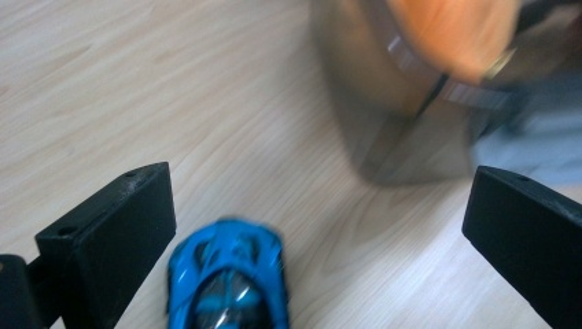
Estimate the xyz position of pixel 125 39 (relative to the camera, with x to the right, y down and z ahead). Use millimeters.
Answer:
(-152, -116, 271)

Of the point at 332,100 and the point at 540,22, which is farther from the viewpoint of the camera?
the point at 540,22

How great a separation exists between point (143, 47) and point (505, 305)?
34.1cm

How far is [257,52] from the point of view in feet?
0.879

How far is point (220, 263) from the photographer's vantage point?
167 mm

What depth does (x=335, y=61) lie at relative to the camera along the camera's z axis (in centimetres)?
26.7

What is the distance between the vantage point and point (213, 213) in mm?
204

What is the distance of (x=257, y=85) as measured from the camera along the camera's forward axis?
0.252 m

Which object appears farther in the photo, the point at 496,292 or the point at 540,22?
the point at 540,22

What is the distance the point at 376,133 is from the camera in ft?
0.771

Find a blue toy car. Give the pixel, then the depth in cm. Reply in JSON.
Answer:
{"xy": [228, 281], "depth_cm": 16.1}

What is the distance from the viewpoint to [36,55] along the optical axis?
0.260 metres

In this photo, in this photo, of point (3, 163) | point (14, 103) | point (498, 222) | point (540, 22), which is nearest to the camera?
point (498, 222)

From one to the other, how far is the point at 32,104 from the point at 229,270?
21.8cm

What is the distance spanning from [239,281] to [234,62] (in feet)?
0.609

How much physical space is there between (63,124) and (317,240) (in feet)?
0.704

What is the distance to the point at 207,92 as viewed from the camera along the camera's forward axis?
0.248 m

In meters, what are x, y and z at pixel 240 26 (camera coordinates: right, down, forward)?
(-0.048, -0.131, 0.282)
